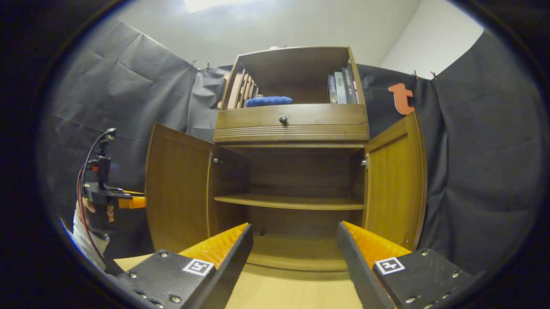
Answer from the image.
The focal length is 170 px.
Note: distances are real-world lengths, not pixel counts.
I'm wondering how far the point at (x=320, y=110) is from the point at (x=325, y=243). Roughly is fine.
70 centimetres
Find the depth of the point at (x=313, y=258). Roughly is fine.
53 centimetres
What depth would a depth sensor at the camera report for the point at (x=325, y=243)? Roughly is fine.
69 centimetres
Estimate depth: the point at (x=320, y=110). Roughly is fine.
53 centimetres
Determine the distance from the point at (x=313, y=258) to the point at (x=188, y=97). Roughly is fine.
124 centimetres
